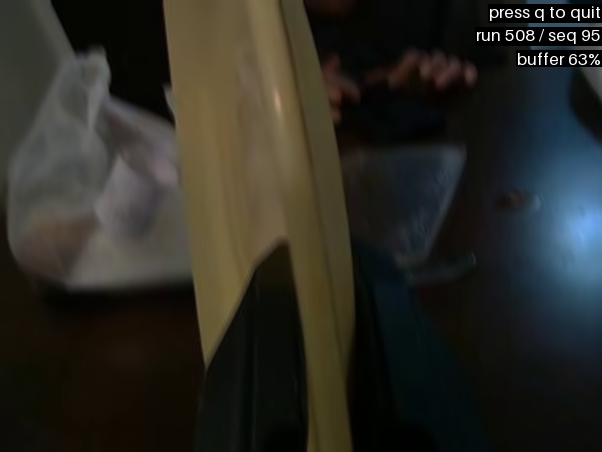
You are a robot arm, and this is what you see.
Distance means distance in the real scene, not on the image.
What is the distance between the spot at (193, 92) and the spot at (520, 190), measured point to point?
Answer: 29.4 cm
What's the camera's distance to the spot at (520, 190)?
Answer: 41.6 cm
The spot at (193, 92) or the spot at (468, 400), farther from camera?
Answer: The spot at (193, 92)
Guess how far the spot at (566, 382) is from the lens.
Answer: 27.0 cm
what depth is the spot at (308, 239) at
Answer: 6.9 cm
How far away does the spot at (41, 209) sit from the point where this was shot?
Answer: 42.1 cm
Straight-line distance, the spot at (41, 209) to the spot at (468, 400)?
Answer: 42.3 cm
